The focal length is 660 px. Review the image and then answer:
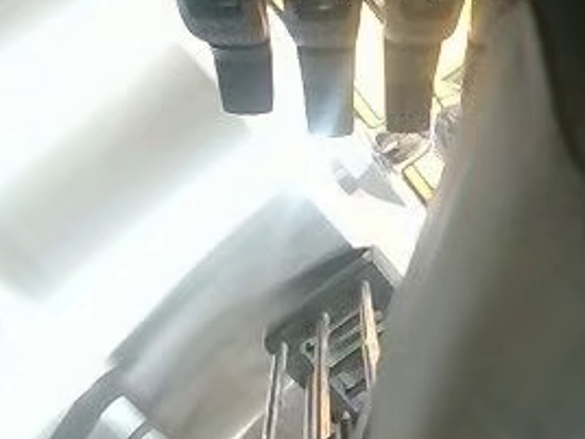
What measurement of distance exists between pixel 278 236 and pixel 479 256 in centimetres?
38.7

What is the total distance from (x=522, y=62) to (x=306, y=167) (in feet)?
1.244

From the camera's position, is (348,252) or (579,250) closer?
(579,250)

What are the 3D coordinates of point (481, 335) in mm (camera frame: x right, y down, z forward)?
(18, 11, 64)

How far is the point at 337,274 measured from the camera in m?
0.430

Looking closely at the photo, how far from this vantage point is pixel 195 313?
0.472m

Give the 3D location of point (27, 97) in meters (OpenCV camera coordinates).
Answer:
(-0.161, -0.076, 0.441)

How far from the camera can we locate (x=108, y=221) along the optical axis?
18.24 inches

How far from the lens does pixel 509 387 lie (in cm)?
6.3

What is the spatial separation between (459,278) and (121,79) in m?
0.393

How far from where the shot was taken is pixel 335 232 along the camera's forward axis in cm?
44.3

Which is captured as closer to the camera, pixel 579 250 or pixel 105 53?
pixel 579 250

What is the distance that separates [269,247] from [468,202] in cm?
39.0

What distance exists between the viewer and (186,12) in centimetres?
12.5

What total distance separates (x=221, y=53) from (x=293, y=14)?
24 mm

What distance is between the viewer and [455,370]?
0.068 meters

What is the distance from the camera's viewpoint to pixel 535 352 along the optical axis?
6.0cm

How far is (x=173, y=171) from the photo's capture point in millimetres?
444

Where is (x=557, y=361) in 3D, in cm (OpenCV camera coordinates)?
(2.4, 1.3, 5.9)

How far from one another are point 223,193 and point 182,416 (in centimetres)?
16.4
